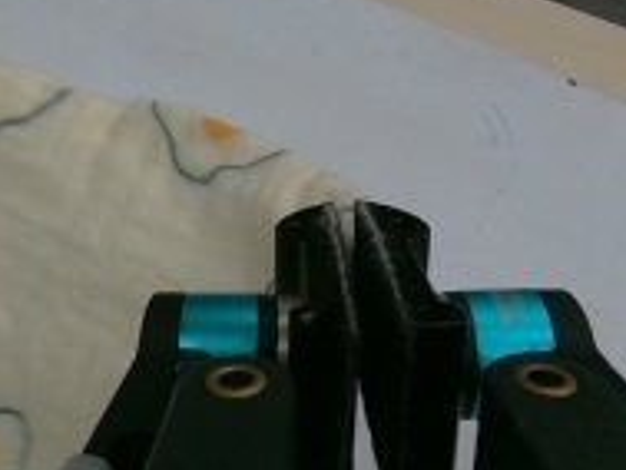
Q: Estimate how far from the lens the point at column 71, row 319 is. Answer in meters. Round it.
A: Roughly 0.18 m from the viewpoint.
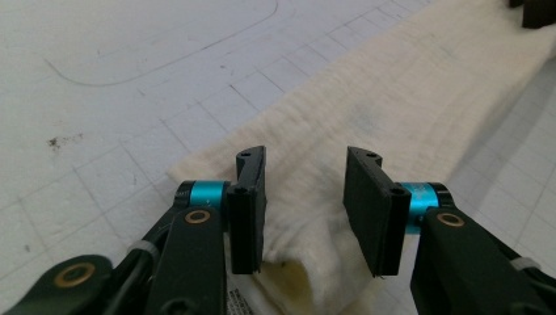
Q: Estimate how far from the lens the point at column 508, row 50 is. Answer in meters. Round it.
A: Roughly 0.21 m from the viewpoint.
